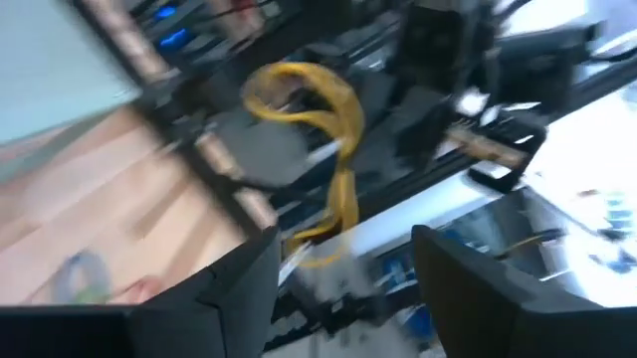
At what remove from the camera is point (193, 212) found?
0.57 metres

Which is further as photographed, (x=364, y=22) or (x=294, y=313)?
(x=294, y=313)

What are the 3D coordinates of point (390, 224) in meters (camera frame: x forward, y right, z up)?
(4.694, 1.018, -0.612)

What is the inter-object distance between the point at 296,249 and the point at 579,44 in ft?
1.86

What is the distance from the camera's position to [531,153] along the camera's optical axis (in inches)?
8.03

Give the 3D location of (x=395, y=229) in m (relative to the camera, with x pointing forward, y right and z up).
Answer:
(4.688, 1.090, -0.684)

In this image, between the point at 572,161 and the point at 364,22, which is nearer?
the point at 364,22

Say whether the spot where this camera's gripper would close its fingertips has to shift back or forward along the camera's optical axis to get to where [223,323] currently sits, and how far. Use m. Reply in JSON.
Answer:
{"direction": "back", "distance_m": 0.052}

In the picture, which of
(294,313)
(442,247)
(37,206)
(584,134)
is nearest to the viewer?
(442,247)

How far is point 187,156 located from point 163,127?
66 mm

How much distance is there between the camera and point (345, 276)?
386.7 centimetres

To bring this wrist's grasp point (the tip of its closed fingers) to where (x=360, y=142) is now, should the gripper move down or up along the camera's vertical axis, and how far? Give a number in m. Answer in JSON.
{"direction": "up", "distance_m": 0.043}

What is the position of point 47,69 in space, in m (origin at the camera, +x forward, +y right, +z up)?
(0.255, -0.218, 0.090)

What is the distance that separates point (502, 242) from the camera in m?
4.15

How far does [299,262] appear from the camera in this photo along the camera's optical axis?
72.5cm

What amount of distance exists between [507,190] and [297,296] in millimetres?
608

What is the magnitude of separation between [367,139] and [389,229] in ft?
15.31

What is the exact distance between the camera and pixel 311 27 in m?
0.52

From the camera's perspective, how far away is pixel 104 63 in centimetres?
32.3

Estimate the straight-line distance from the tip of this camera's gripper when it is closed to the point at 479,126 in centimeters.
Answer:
16.0

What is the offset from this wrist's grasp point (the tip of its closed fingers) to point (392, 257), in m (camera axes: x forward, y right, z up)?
(4.609, 1.044, -1.079)

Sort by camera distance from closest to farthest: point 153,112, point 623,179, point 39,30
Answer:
point 39,30 → point 153,112 → point 623,179

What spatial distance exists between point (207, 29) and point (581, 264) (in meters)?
4.68

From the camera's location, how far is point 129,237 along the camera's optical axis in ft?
1.38

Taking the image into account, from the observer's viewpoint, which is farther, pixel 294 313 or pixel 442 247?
pixel 294 313

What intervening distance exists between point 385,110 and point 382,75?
2.5 cm

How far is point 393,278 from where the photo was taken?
11.774 ft
